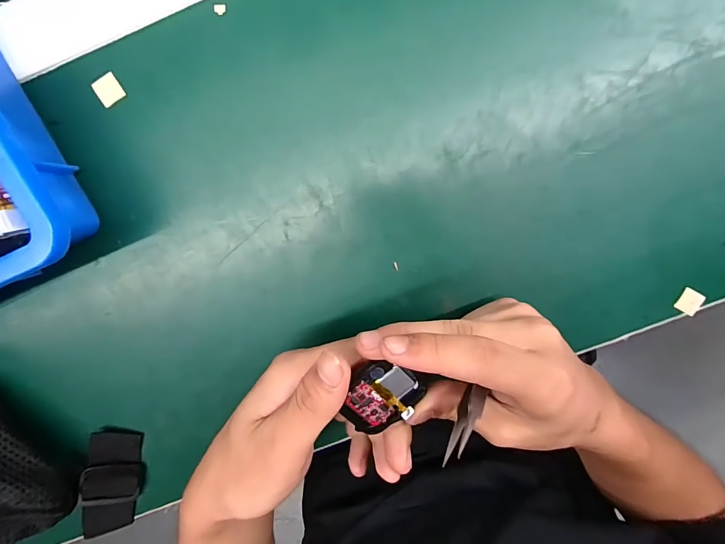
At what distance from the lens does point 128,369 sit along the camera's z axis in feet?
0.896

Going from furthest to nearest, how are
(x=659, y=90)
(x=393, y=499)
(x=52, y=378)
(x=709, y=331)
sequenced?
(x=709, y=331) > (x=393, y=499) > (x=52, y=378) > (x=659, y=90)

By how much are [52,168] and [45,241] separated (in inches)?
1.95

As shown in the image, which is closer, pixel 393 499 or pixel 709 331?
pixel 393 499

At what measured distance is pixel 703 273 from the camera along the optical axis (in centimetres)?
26.1

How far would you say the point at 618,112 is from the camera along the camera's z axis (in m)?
0.239

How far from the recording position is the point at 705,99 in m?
0.238

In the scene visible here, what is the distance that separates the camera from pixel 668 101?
0.238m

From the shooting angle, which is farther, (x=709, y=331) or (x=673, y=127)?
(x=709, y=331)

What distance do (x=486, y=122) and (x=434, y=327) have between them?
14.1 centimetres

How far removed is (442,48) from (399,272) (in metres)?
0.141

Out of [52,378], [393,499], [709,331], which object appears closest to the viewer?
[52,378]

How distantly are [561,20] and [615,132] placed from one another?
76mm

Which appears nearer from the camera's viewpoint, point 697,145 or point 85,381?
point 697,145

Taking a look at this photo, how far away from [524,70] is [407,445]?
0.767 ft

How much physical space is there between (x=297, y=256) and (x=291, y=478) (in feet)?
0.433

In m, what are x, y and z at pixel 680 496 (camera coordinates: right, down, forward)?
(0.245, 0.173, 0.294)

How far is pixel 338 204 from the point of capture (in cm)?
25.1

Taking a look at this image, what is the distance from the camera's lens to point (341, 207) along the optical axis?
251mm

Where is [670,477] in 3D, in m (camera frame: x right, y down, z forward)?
(0.235, 0.157, 0.292)

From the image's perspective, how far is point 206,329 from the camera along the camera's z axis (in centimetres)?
26.7

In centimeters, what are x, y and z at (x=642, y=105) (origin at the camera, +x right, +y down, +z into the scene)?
(17.5, -10.4, 23.9)

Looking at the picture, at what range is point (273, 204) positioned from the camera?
25.0cm
